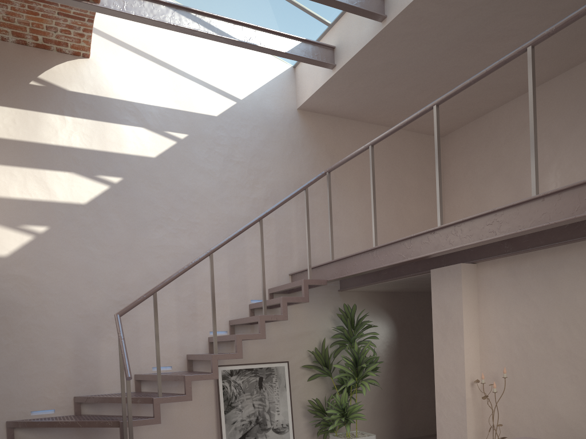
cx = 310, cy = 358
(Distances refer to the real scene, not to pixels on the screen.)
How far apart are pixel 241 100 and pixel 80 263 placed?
267 centimetres

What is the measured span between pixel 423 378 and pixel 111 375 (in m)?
4.14

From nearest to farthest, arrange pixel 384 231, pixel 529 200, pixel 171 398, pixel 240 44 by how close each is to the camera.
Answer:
pixel 529 200 < pixel 171 398 < pixel 240 44 < pixel 384 231

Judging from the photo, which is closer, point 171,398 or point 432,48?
point 171,398

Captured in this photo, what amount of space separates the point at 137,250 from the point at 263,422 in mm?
2347

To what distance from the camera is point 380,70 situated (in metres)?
5.54

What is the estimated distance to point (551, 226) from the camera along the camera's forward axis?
10.4ft

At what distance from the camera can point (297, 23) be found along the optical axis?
5619 millimetres

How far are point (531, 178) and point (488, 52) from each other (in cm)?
286

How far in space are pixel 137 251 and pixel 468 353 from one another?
353 cm

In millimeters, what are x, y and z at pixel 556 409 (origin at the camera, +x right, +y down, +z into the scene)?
(1897, 398, 4000)

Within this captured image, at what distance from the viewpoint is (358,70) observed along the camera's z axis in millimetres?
5510

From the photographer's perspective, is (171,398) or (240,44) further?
(240,44)

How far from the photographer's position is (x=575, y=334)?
3.83m

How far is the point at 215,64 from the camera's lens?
19.3ft

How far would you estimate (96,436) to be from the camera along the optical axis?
531cm

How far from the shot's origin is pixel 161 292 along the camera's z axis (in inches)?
221

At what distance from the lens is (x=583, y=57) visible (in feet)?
17.9

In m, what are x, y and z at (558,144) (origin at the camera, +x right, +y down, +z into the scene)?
(2.80, -2.42, 5.86)

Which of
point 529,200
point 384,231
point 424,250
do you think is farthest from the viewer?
point 384,231

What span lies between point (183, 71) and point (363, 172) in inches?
97.7

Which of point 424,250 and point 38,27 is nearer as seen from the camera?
point 424,250

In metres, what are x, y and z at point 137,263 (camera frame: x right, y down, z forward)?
(-1.84, -1.00, 5.49)
